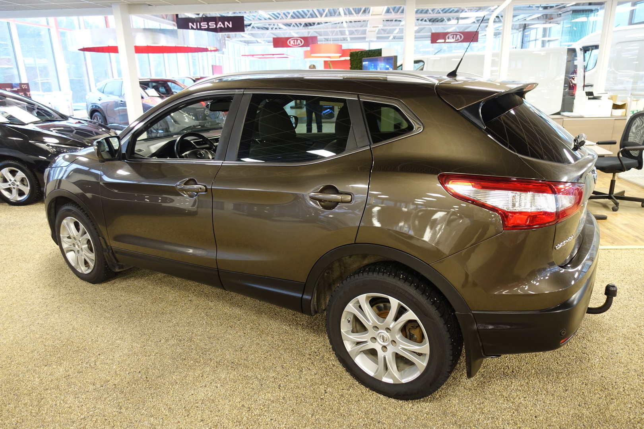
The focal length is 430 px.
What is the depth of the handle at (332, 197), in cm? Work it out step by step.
Endpoints: (309, 196), (351, 198)
Actual size ≈ 20.5 cm
Size in pixels = √((351 - 309)² + (198 - 196)²) = 42 px
Distance = focal length · actual size / size in pixels = 430 · 20.5 / 42 = 209.9 cm
